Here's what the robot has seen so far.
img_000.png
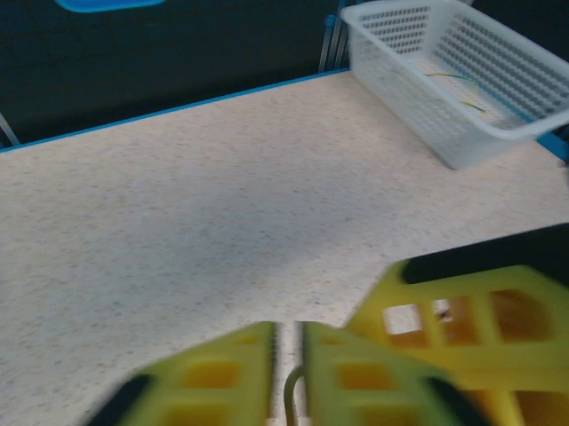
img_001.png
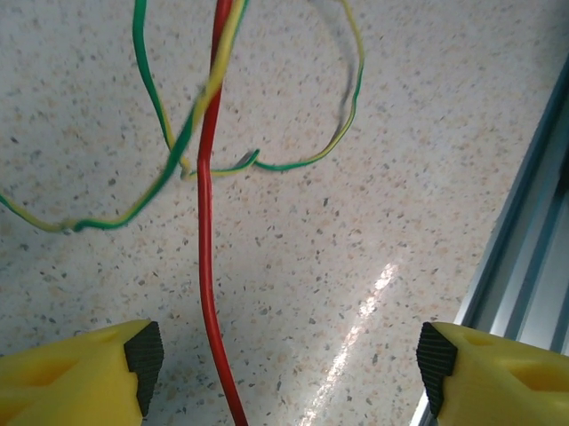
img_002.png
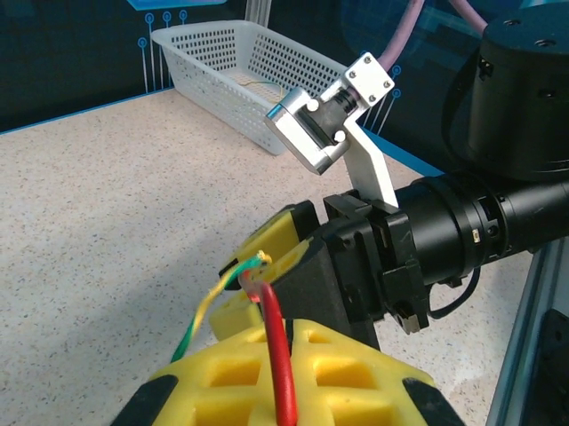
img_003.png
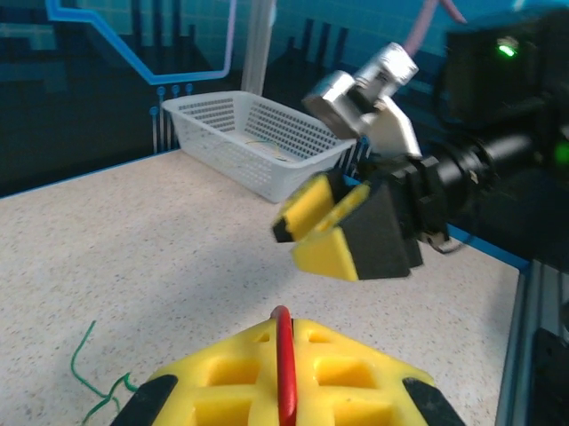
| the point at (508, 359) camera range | 18 inches |
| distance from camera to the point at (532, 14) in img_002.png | 6 inches |
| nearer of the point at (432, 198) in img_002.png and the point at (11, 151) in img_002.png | The point at (432, 198) in img_002.png |
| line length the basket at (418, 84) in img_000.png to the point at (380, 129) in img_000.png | 4 inches |
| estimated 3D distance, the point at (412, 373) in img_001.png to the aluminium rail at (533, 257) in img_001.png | 5 inches |
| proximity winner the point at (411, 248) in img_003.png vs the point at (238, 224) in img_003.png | The point at (411, 248) in img_003.png |
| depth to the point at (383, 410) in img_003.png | 2 inches |
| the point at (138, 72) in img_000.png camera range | 19 inches |
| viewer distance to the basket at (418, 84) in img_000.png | 19 inches |
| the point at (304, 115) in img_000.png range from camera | 22 inches |
